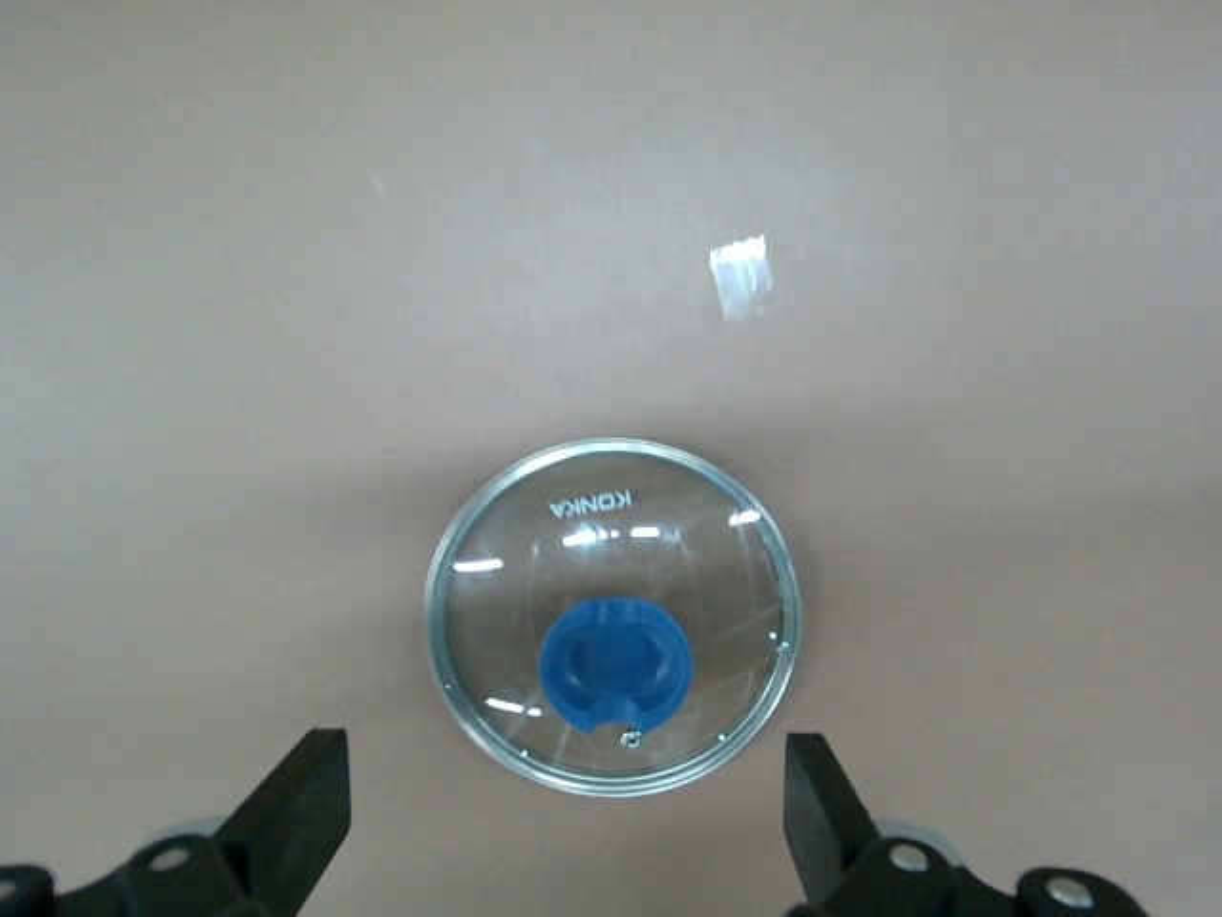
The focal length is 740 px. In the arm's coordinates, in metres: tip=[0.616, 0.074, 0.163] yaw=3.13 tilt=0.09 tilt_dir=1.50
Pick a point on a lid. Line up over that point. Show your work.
Lid: at (613, 606)
Where the gripper would land: (595, 539)
Error right in the picture ≈ 0.008 m
Error up in the picture ≈ -0.020 m
Picture right, in the arm's axes = (cos(yaw), sin(yaw)) = (cos(3.13), sin(3.13)) = (-1.000, 0.012)
Picture up, in the arm's axes = (-sin(yaw), cos(yaw)) = (-0.012, -1.000)
Move = error right · picture right + error up · picture up = 0.008 · (-1.000, 0.012) + (-0.020) · (-0.012, -1.000) = (-0.008, 0.020) m
Goal = tip + move = (0.616, 0.074) + (-0.008, 0.020) = (0.608, 0.094) m
Distance to move = √((-0.008)² + 0.020²) = 0.022 m
Lined up to begin with (within 0.02 m)? 0.022 ≥ 0.02, so no
